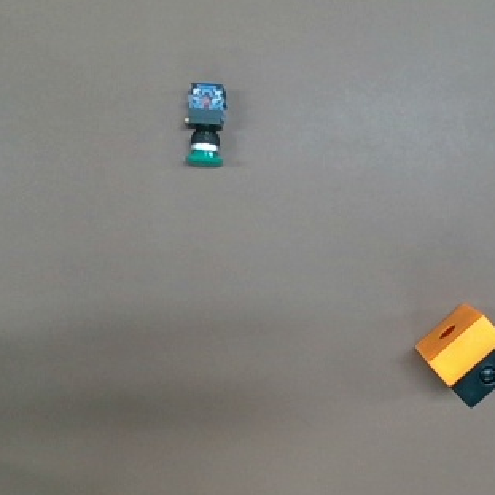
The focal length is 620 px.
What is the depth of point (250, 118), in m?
0.641
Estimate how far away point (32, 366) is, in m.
0.683
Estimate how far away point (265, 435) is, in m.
0.693
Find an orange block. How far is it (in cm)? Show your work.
Pixel: (465, 338)
Endpoints: (431, 368), (487, 318)
Size in the image = sqrt((487 - 431)^2 + (368 - 318)^2) = 75 px
Actual size: about 7.2 cm
Distance from the camera = focal length * actual size / size in the image = 620 * 7.2 / 75 = 59.5 cm
